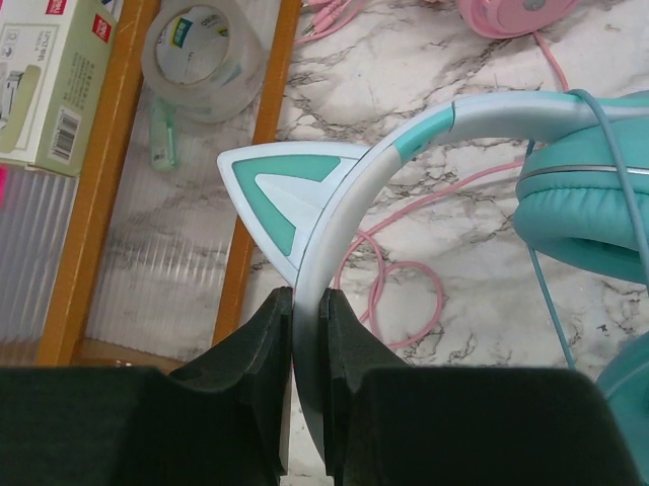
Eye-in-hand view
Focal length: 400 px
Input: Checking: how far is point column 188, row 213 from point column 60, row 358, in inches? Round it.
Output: ~8 inches
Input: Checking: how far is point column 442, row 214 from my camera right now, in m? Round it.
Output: ~0.35 meters
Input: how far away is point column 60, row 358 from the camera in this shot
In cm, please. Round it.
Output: ~24 centimeters
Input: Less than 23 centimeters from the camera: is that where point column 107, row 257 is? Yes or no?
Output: No
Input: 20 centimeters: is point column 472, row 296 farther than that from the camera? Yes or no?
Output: Yes
